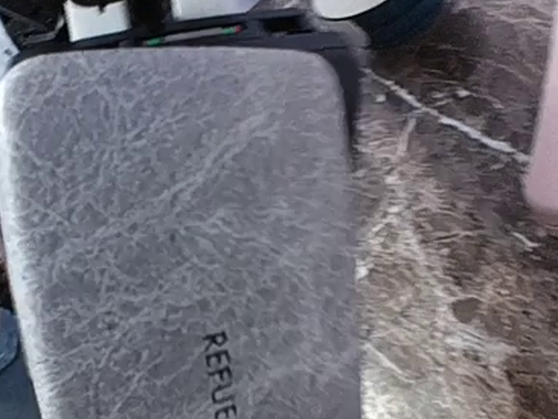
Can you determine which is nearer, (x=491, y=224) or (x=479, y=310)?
(x=479, y=310)

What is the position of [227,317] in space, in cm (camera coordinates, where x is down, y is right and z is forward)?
(1.9, -0.9, 8.9)

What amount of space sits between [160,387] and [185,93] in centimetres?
5.0

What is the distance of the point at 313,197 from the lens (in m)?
0.097

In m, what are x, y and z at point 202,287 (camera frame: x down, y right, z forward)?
(0.013, -0.013, 0.087)

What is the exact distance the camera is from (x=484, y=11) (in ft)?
1.237

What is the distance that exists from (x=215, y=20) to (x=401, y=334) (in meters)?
0.209

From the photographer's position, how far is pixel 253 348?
0.092 meters

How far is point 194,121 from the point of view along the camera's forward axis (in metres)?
0.086

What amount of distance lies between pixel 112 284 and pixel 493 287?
0.242 metres

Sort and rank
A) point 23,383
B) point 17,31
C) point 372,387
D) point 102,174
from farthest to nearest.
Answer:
point 23,383
point 372,387
point 17,31
point 102,174

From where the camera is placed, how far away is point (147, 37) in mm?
152

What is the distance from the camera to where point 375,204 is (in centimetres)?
35.4

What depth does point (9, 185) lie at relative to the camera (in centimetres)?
7.3

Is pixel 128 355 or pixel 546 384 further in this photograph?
pixel 546 384

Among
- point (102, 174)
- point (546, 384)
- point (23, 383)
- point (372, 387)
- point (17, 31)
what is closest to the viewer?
point (102, 174)

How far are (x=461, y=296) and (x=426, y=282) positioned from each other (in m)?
0.025

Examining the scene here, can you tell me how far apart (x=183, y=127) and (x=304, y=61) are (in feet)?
0.091

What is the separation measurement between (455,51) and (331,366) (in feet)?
1.116

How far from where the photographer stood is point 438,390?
0.260 metres

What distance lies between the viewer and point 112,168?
0.262ft

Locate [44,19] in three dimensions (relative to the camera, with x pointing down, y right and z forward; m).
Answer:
(-0.097, -0.115, 0.232)
